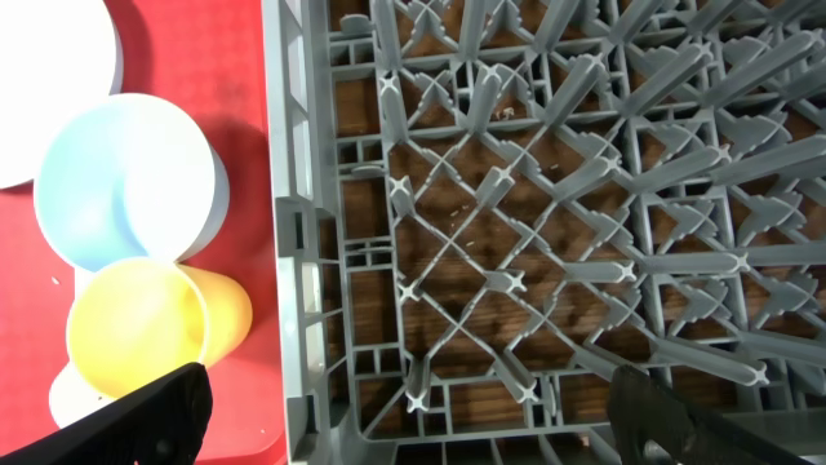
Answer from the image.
> Viewed in portrait after an anticlockwise quarter-turn, does the grey rack near [727, 57] lie toward the top or bottom? Answer in JSON.
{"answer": "top"}
> If the gripper must move toward the yellow cup, should it shift left or right in this view? Answer in JSON.
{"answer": "left"}
> Would a sideways shift to the camera's left take the gripper away from or toward the yellow cup? Answer in JSON.
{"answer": "toward"}
